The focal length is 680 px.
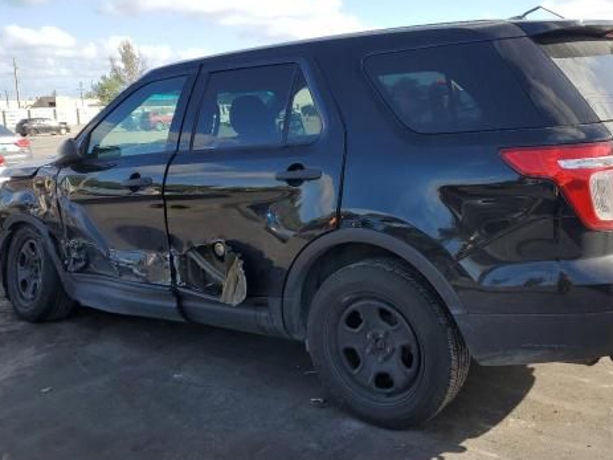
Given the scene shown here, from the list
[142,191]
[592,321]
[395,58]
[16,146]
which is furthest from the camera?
[16,146]

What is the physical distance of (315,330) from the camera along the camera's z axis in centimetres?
347

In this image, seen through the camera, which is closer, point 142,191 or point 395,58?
point 395,58

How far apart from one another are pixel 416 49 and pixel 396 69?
0.43ft

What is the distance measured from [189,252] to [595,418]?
238 cm

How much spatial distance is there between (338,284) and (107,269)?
2010mm

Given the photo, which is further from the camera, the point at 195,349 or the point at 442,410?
the point at 195,349

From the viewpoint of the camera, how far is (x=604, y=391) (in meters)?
3.59

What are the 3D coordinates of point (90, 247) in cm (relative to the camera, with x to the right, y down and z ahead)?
(-147, 12, 475)

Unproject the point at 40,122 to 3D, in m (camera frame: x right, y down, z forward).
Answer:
(-17.14, -6.94, 44.95)

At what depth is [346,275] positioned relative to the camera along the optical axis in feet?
10.8

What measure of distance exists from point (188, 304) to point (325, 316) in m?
1.05

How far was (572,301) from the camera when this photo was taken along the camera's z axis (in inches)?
106

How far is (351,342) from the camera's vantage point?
338cm

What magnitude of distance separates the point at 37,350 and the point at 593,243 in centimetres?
375

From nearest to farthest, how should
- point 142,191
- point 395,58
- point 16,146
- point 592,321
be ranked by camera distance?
point 592,321 < point 395,58 < point 142,191 < point 16,146

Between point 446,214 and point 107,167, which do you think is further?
point 107,167

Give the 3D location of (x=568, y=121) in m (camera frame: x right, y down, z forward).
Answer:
(1.08, -0.45, 2.73)

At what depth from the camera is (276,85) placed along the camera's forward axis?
12.1 feet

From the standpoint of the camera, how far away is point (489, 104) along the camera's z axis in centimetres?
288

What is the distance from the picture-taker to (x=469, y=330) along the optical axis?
9.64 ft

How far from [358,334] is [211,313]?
102cm

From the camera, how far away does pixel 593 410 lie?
3391 millimetres
